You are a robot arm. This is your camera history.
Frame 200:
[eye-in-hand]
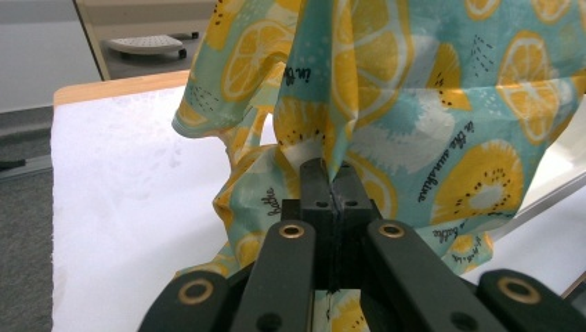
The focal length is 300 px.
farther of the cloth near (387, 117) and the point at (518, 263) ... The point at (518, 263).
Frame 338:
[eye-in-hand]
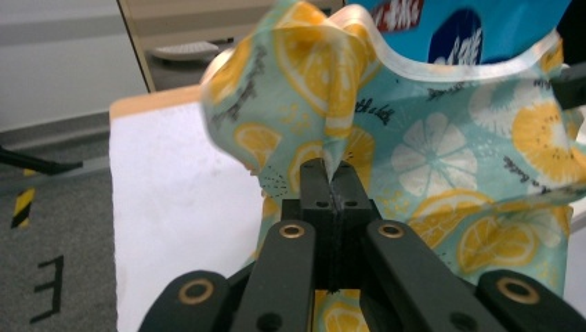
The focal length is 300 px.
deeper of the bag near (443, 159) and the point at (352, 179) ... The bag near (443, 159).
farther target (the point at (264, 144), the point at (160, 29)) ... The point at (160, 29).
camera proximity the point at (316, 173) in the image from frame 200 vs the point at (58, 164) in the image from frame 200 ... The point at (316, 173) in the image from frame 200.
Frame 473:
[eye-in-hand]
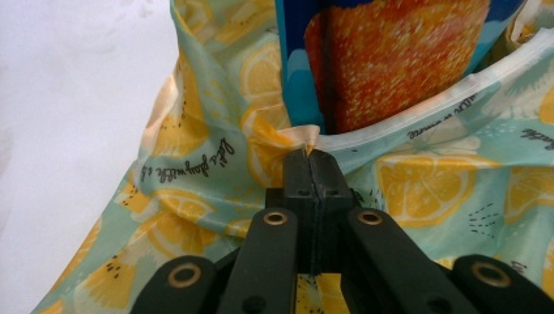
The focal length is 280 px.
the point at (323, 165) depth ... 3.7 inches.
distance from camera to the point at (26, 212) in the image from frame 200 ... 38.4 inches.
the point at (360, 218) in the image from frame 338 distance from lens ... 3.1 inches.
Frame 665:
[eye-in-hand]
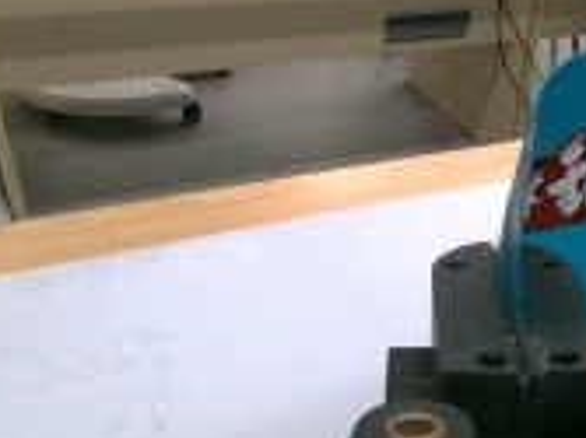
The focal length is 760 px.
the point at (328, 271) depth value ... 19.5 inches.
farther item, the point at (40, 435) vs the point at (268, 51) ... The point at (268, 51).
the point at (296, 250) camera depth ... 20.4 inches.
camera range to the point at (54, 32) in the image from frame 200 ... 45.0 inches.
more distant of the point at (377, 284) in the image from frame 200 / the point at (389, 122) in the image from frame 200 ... The point at (389, 122) in the image from frame 200.
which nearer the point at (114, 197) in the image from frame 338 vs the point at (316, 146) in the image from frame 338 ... The point at (316, 146) in the image from frame 338.
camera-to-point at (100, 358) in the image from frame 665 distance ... 16.9 inches.
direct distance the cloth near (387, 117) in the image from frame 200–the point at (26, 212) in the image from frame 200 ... 49.7 inches.
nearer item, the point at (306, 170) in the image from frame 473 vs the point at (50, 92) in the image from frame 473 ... The point at (306, 170) in the image from frame 473.
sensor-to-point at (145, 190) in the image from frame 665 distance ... 71.1 inches.
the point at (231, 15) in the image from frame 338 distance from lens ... 56.1 inches.
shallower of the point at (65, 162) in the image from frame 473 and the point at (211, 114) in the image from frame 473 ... The point at (211, 114) in the image from frame 473.
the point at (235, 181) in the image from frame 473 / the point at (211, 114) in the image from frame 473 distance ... 1.1 inches.
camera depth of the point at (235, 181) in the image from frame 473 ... 4.5 inches.
